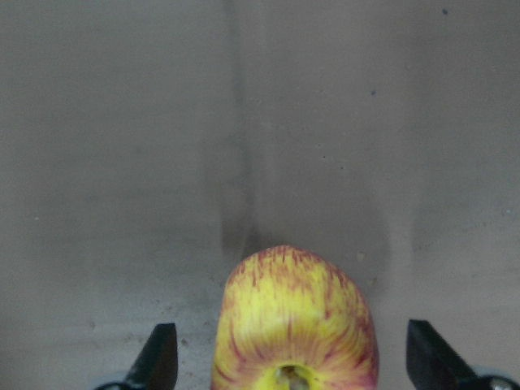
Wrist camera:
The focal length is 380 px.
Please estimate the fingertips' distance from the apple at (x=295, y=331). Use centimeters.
Approximately 4.2 cm.
